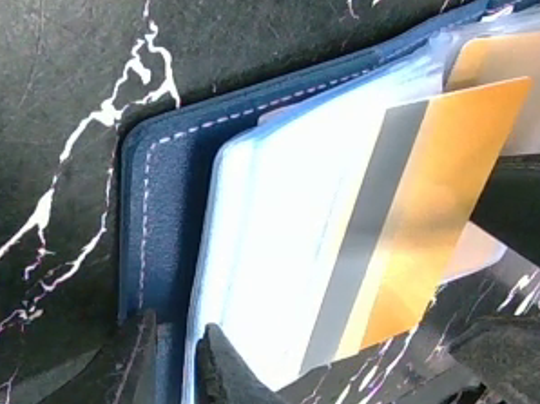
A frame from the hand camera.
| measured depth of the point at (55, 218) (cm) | 11.5 |
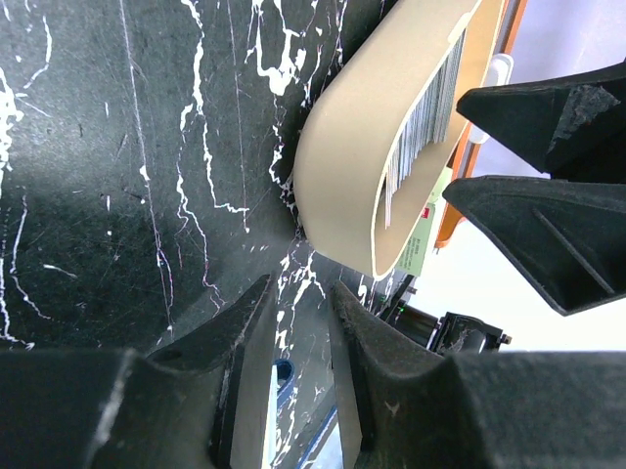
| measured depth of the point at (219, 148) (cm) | 12.5 |
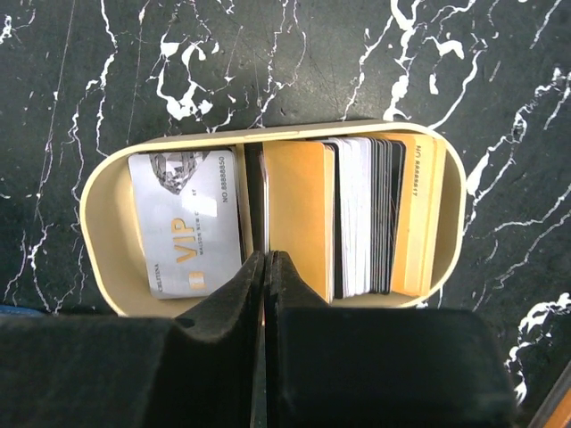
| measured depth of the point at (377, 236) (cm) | 18.3 |
